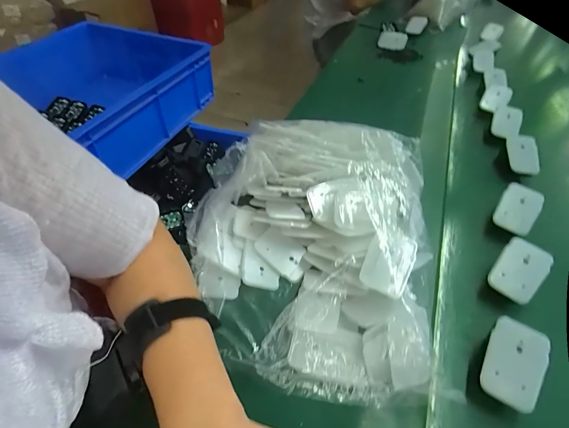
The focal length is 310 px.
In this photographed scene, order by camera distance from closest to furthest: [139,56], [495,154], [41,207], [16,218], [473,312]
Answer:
1. [16,218]
2. [41,207]
3. [473,312]
4. [495,154]
5. [139,56]

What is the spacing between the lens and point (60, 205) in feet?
0.655

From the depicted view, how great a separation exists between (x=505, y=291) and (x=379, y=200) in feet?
0.530

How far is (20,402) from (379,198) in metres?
0.321

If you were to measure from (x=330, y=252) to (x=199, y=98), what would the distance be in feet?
1.859

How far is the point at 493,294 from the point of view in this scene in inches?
13.43

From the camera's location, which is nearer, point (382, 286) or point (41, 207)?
point (41, 207)

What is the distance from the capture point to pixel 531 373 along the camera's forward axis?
0.874 feet

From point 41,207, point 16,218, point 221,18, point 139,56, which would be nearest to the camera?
point 16,218

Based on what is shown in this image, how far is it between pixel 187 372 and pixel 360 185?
250 mm

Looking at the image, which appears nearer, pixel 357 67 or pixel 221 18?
pixel 357 67

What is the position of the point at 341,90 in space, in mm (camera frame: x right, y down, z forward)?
(173, -374, 944)

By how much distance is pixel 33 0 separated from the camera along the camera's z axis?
4.560ft

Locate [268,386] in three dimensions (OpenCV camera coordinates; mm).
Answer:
(-14, 153, 279)

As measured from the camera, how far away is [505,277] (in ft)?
1.094

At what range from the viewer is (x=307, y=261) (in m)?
0.363

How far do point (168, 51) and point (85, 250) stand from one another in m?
0.704

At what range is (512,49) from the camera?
92.3cm

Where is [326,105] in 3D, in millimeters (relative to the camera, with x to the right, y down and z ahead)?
(141, -362, 1046)

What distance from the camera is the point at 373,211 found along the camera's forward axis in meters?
0.337

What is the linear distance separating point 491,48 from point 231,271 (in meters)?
0.729

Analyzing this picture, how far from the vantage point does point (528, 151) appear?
0.468 meters

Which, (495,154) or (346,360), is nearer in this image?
(346,360)
